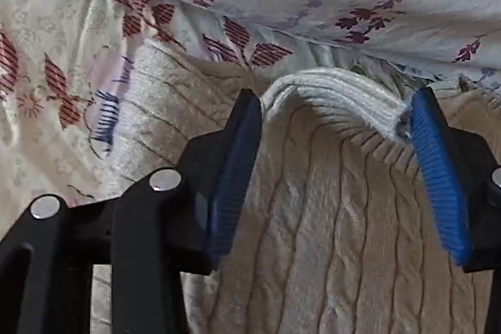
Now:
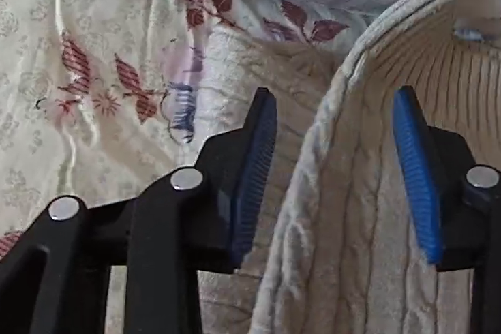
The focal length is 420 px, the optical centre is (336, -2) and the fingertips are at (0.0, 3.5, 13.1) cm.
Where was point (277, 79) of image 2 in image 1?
[203, 103]
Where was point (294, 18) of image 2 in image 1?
[236, 38]
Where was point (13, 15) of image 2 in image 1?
out of view
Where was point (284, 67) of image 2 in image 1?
[213, 90]
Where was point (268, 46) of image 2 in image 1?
[199, 66]
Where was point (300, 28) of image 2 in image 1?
[241, 49]
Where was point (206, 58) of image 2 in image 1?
[134, 70]
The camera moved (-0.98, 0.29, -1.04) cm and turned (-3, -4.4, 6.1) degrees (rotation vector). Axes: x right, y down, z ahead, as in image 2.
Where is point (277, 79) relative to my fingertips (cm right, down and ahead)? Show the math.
In image 1: (203, 103)
Lens distortion: too large to triangulate
Depth ≈ 15.1 cm
Right of the camera = (x − centre x) × depth / focal length = (277 − 336) × 15.1 / 420 = -2.1 cm
Down from the camera = (y − centre y) × depth / focal length = (79 − (-2)) × 15.1 / 420 = 2.9 cm
Offset = (right, down, depth) − fingertips = (-2.1, 2.9, 15.1) − (0.0, 3.5, 13.1) = (-2.1, -0.6, 2.0) cm
Would closing now pinch that exact spot? no
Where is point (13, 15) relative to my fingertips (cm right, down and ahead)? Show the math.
In image 1: out of view, so can't triangulate
Depth ≈ 14.2 cm
Right of the camera ≈ -14.0 cm
Down from the camera ≈ 0.7 cm
Offset = (right, down, depth) − fingertips = (-14.0, 0.7, 14.2) − (0.0, 3.5, 13.1) = (-14.0, -2.8, 1.1) cm
Would closing now pinch that exact spot? no
